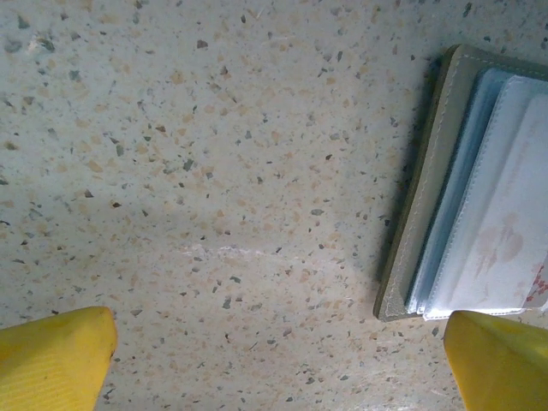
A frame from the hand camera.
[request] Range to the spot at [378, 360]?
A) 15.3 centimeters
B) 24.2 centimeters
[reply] A)
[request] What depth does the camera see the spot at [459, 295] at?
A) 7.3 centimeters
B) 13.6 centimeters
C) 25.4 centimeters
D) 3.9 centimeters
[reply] B)
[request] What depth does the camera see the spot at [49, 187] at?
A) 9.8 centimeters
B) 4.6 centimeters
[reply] A)
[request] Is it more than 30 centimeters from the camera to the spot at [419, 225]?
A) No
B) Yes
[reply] A)
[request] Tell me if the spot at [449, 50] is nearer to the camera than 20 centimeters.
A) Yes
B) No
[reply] A)
